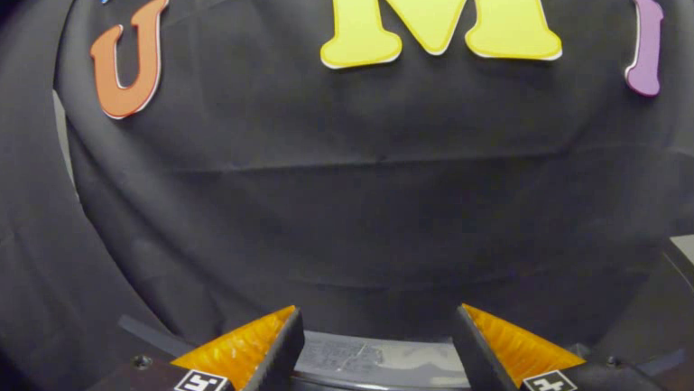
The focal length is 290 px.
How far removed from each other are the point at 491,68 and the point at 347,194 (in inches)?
12.81

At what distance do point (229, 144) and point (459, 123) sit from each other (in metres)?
0.387

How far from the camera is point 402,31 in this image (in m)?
0.339

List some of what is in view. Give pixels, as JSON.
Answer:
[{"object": "raised lid", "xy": [376, 364]}]

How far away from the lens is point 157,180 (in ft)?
1.866

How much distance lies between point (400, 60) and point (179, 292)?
3.064ft

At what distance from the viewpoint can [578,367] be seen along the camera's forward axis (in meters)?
0.056

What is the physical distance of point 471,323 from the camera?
119mm

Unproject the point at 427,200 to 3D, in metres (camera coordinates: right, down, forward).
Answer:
(0.132, 0.010, 0.466)

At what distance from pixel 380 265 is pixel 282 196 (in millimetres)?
244

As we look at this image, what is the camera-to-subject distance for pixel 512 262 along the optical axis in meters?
0.507

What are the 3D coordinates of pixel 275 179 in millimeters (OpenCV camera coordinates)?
(-126, -33, 502)

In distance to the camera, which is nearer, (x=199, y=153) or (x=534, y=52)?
(x=534, y=52)

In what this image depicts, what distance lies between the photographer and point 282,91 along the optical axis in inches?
16.56

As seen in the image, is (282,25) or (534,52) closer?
(534,52)

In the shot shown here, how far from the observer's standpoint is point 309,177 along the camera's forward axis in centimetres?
48.7

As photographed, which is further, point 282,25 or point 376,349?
point 282,25

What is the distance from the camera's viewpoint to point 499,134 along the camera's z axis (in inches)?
15.13
